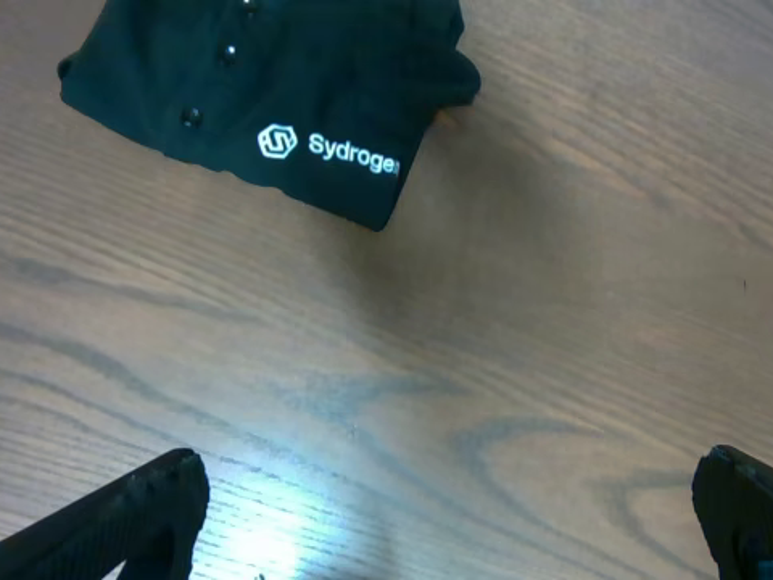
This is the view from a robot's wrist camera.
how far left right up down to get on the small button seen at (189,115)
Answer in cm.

15.7 left, 3.0 up

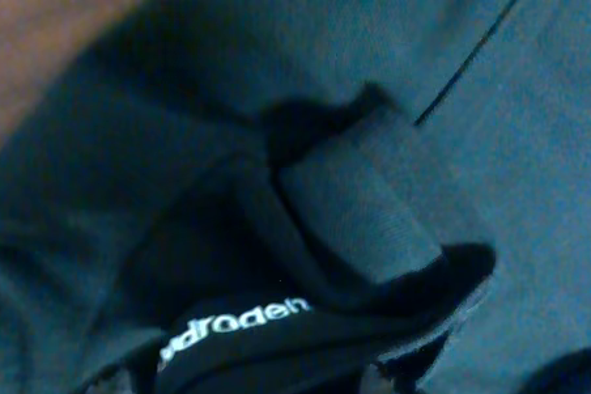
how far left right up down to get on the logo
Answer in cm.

0.5 left, 0.4 up

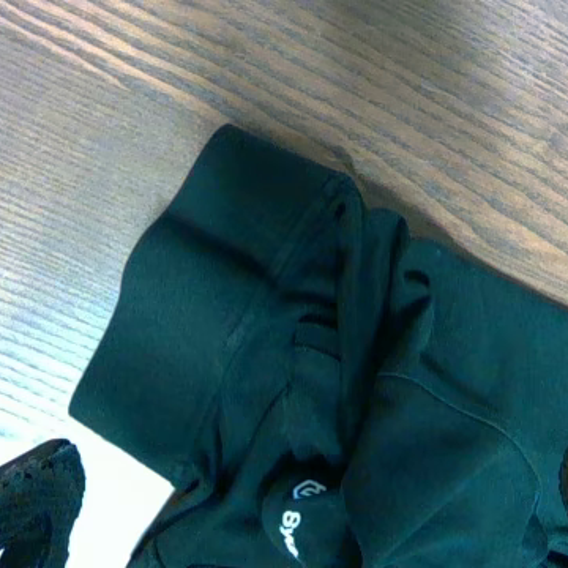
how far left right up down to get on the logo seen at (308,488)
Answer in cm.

0.7 left, 13.5 down

